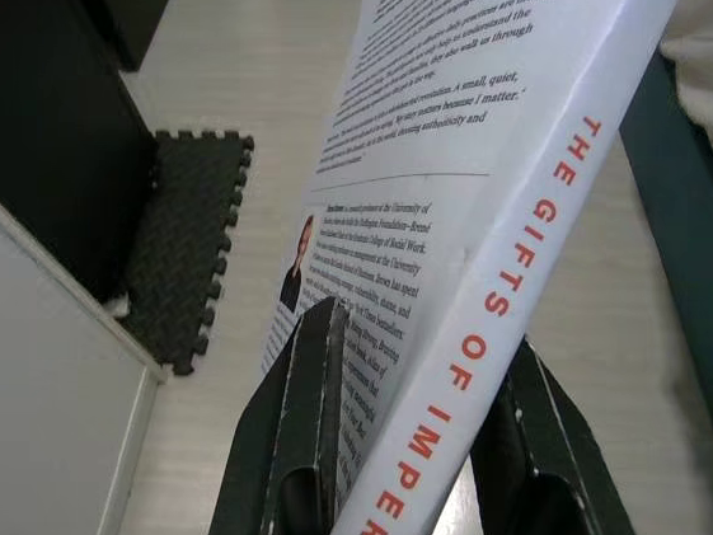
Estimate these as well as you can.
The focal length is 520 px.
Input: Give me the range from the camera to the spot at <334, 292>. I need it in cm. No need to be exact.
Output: The depth is 14 cm.
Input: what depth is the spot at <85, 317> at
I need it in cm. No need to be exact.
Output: The spot at <85, 317> sits about 66 cm away.
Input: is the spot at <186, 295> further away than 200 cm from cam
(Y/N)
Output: N.
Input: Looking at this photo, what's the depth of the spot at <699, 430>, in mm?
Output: 791 mm or so.
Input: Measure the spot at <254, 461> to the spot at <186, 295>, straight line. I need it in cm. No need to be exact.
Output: Straight line: 93 cm.
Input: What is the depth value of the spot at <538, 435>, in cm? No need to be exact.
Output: It's 7 cm away.
